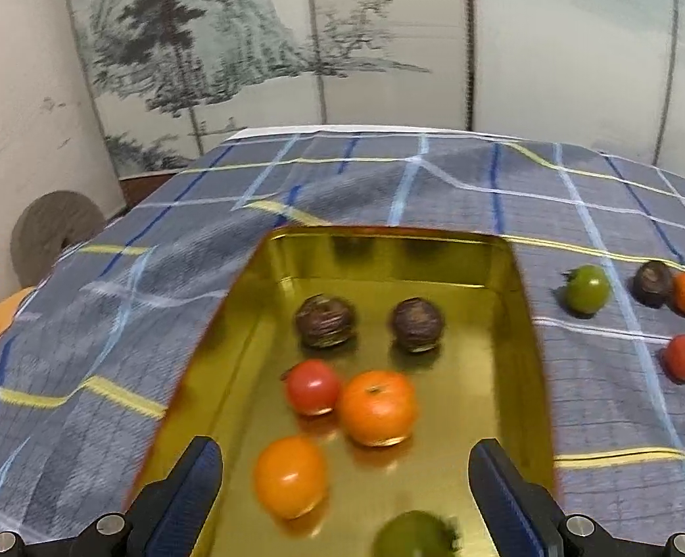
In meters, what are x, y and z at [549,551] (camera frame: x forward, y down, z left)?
(0.058, 0.052, -0.041)

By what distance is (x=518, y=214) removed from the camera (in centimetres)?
38.7

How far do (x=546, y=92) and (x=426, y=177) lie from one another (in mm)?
627

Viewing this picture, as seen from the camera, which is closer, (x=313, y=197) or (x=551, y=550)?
(x=551, y=550)

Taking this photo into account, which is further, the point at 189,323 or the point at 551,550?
the point at 189,323

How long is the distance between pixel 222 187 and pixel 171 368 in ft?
1.024

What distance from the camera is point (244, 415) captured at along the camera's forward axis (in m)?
0.224

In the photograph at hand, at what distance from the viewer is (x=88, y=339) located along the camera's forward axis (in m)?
0.284

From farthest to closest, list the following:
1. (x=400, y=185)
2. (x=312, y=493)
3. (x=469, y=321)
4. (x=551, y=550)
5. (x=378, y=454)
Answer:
(x=400, y=185) > (x=469, y=321) > (x=378, y=454) > (x=312, y=493) > (x=551, y=550)

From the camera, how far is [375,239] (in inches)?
11.33

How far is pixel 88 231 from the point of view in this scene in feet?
4.613

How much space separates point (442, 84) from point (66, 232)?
1.403 meters

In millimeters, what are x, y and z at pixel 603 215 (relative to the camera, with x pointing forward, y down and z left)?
(387, -81, -294)

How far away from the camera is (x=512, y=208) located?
1.307 ft

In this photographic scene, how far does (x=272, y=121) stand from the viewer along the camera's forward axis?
1.265 meters

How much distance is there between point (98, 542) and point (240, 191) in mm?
464

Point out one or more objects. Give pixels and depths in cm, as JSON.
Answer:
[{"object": "tin", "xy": [530, 350], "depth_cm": 19.8}, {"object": "green fruit", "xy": [587, 288], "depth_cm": 25.2}, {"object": "red tomato", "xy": [313, 387], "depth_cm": 20.8}, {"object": "green tomato", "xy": [415, 554], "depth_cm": 12.6}, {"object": "orange", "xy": [380, 408], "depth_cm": 18.6}]

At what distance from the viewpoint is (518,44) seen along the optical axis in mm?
742
